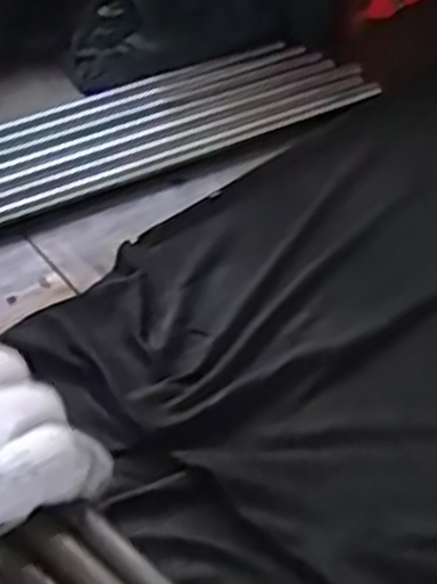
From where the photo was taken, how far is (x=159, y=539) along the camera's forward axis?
436 millimetres

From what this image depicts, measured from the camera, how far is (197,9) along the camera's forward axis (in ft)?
2.141

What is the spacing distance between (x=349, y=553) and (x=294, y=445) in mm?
66

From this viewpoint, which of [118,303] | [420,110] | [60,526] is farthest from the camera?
[420,110]

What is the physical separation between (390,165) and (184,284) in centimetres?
16.7

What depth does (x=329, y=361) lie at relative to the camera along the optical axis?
503mm

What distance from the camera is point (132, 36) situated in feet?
2.230

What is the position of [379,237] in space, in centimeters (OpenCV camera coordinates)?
(10.0, -3.4, 55.8)

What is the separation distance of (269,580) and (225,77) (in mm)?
379

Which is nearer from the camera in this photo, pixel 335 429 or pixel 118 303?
pixel 335 429

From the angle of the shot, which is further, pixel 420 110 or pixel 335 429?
pixel 420 110

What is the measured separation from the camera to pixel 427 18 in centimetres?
70.6

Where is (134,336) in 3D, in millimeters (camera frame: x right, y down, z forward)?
(-49, 26, 513)

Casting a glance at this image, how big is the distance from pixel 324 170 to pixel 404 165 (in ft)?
0.171

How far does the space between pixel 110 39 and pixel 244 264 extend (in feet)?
0.809

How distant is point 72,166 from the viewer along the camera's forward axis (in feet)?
2.012

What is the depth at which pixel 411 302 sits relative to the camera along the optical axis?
528 mm

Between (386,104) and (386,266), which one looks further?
(386,104)

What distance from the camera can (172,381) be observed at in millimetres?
494

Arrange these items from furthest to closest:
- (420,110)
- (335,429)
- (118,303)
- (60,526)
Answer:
(420,110) > (118,303) > (335,429) > (60,526)

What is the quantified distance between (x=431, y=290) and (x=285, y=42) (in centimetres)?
26.1

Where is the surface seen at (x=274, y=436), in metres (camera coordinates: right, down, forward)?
(0.030, 0.077, 0.471)

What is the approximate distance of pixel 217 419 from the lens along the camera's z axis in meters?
0.476
